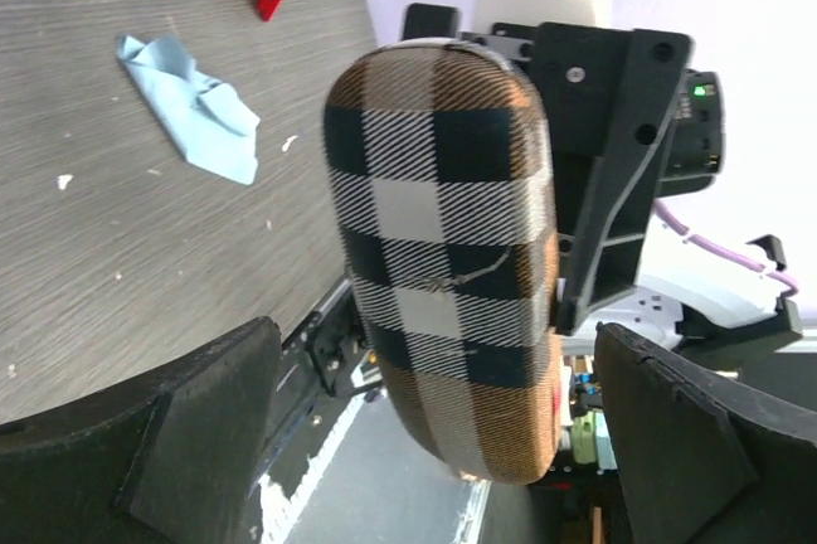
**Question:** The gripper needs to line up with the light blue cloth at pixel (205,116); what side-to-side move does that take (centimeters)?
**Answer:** It comes to 17.7cm to the left.

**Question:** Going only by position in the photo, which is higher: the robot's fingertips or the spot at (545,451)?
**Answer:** In the photo, the robot's fingertips appear higher than the spot at (545,451).

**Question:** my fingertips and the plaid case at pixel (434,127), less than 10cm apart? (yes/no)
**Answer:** Yes.

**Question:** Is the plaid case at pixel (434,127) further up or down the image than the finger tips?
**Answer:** The plaid case at pixel (434,127) is further up in the image.

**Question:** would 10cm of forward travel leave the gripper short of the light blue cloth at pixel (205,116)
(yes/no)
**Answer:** Yes.

